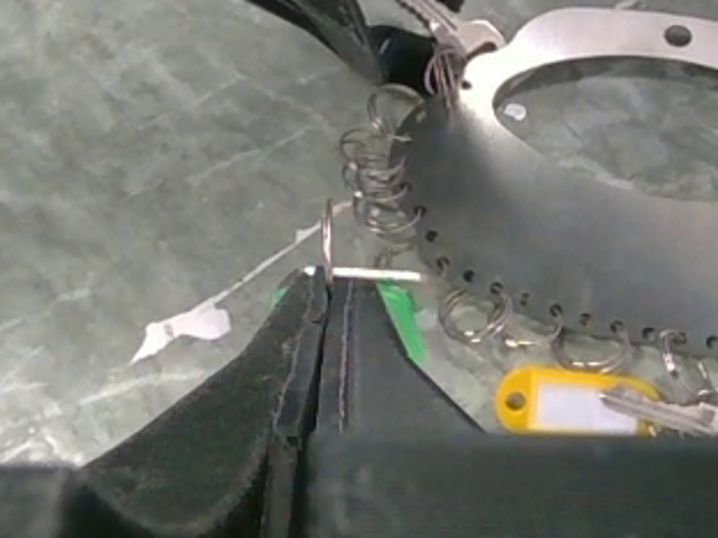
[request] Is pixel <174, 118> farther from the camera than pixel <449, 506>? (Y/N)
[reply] Y
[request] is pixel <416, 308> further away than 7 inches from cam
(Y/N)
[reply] Y
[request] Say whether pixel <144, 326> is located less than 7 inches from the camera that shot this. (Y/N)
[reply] N
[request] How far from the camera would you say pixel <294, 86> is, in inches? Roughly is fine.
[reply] 14 inches
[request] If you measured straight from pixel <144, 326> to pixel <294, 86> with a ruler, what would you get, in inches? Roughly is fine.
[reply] 4 inches
